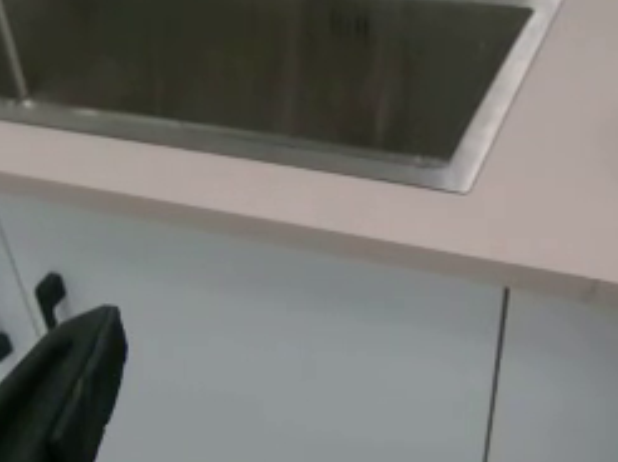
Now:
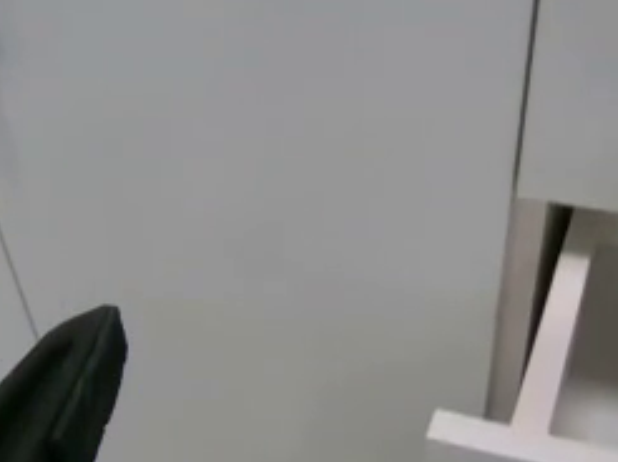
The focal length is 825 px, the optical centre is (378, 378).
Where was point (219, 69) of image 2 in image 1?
[265, 404]
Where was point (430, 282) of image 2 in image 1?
out of view
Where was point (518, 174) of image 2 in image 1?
out of view
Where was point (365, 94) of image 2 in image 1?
[372, 432]
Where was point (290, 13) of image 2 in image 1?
[318, 383]
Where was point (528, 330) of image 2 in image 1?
out of view
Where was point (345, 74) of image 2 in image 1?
[358, 420]
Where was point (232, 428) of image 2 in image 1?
out of view
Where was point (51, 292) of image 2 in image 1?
out of view
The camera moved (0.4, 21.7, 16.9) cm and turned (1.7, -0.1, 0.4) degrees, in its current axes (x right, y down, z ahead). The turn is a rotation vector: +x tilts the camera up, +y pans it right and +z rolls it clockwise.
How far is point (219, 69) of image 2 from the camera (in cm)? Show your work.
Match in image 1: (265, 404)
Lens distortion: small
With the camera's turn undone = (265, 404) rotated by (-1.7, 0.1, -0.4) degrees = (267, 429)
Parallax in y = 429 - 69 = 360 px
Pixels from centre = 429 - 378 = 51 px
Depth = (focal length * move down - pixels from centre * move ahead) / parallax = (825 * 21.7 - 51 * 16.9) / 360 = (17902.5 - 861.9) / 360 = 17040.6 / 360 = 47.3 cm
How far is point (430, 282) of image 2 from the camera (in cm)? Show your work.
Match in image 1: out of view, so can't triangulate
Depth by eye ≈ 52.0 cm
